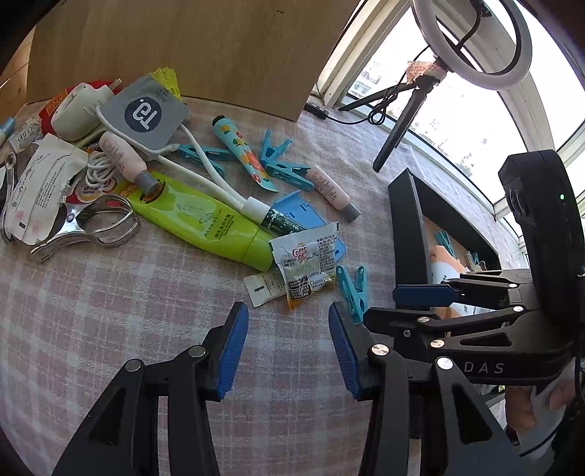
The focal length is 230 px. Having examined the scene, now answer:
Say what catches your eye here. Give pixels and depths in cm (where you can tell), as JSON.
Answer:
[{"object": "blue clothespin", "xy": [353, 289], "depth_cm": 18.5}, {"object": "grey pouch", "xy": [146, 114], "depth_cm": 14.2}, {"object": "black container", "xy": [406, 227], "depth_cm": 24.0}, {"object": "wooden board", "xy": [182, 48]}, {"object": "Coffee-mate sachet", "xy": [307, 264], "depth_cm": 16.4}]

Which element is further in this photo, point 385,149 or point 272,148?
point 385,149

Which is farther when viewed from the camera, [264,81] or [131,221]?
[264,81]

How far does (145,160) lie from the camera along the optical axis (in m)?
0.148

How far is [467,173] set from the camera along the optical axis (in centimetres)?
54.3

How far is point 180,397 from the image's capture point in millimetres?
51

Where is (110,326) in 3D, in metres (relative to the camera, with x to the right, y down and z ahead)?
(-0.122, 0.053, 0.110)

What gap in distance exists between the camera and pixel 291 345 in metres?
0.157

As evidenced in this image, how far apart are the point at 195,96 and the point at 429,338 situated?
352mm

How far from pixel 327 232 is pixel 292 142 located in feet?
0.503

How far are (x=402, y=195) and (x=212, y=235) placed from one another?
24.1 centimetres

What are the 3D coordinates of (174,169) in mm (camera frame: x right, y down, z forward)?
(-97, -66, 163)

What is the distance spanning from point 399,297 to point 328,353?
0.077 metres

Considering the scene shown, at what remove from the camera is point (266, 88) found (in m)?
0.243

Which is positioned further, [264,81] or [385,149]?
[385,149]

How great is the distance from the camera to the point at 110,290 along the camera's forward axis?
0.120 meters

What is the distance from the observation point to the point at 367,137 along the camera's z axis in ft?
1.196

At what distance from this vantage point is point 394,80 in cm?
34.4
